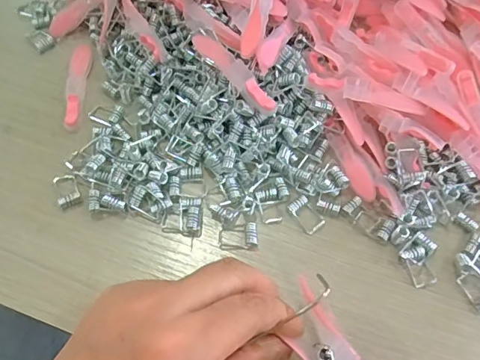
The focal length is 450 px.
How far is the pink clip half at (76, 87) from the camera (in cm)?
33.5
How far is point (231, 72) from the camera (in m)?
0.296
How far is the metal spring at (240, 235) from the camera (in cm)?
27.6
